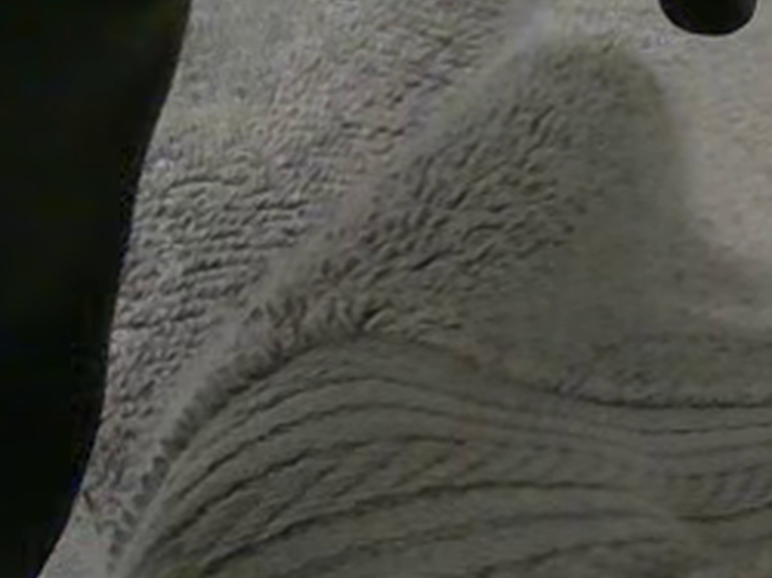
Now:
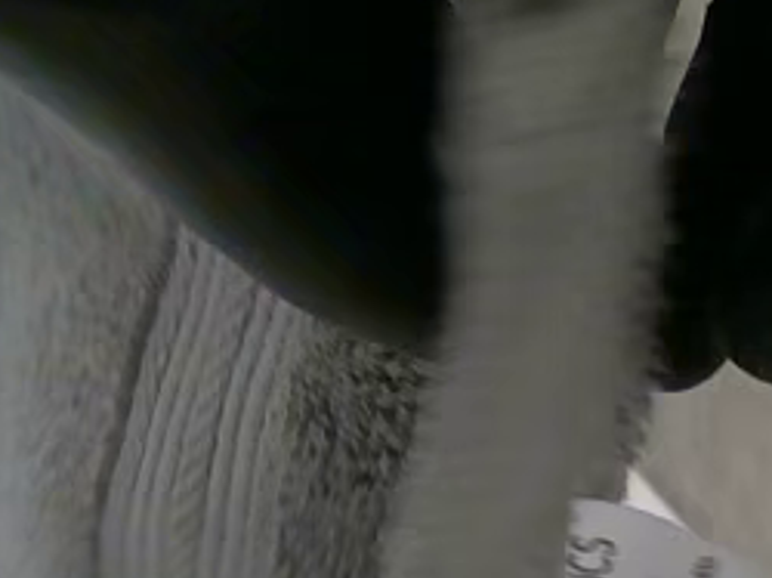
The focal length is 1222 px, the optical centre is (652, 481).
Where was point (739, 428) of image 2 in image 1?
out of view
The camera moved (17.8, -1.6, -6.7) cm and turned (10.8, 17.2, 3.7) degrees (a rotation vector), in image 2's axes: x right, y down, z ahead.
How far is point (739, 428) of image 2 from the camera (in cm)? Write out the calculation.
Same point in image 1: out of view, so can't triangulate
Depth ≈ 72.1 cm
